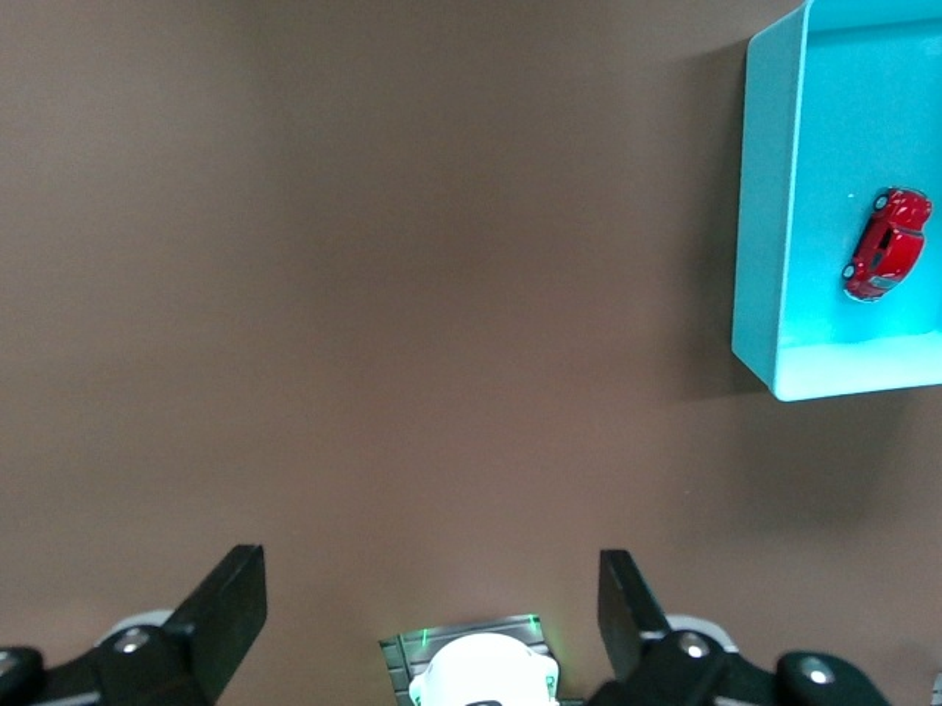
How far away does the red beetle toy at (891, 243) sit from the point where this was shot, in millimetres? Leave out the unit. 527
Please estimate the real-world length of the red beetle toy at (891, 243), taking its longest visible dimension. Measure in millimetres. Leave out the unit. 108
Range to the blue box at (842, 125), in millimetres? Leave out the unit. 527
